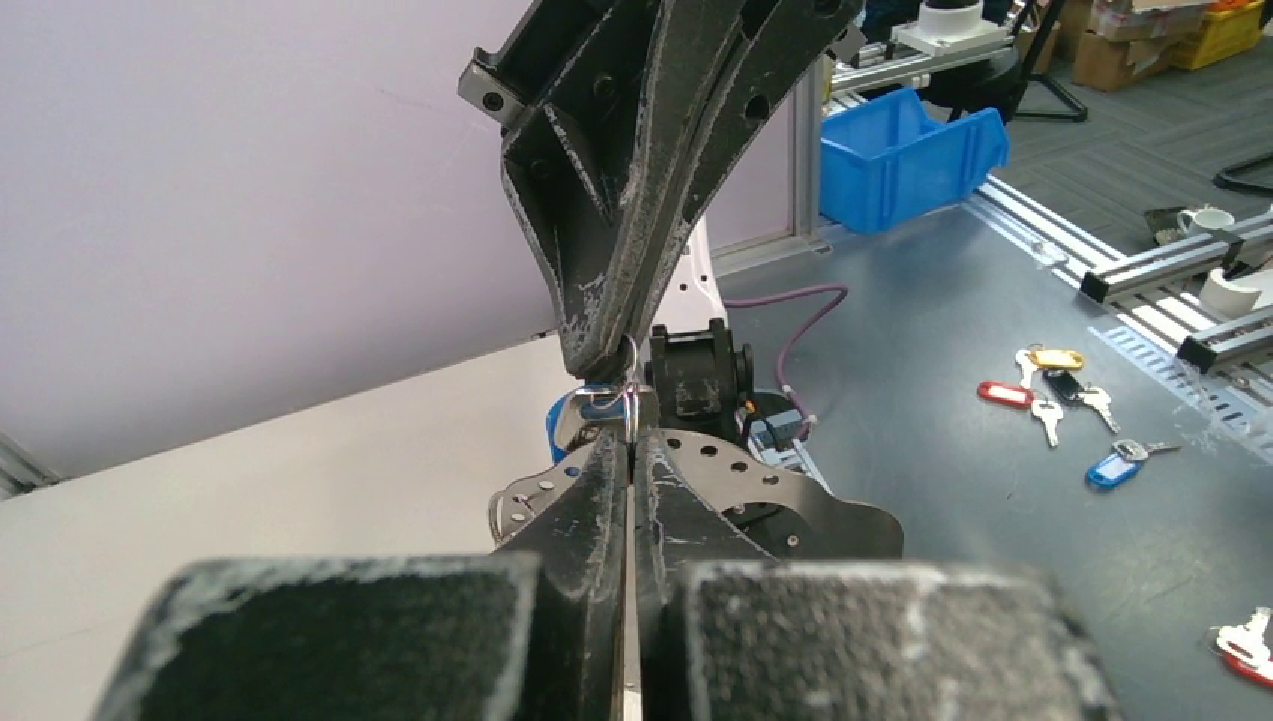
Measured from the camera, the closer of the slim silver key @ (1023, 353) and the glossy blue plastic bin is the slim silver key.
For the glossy blue plastic bin, the width is 23.1 cm.
The z-distance from the camera to the blue-tagged key @ (1120, 466) is 53.4 cm.
The direct distance between the slim silver key @ (1023, 353) and the glossy blue plastic bin @ (908, 164) works out to 27.7 cm.
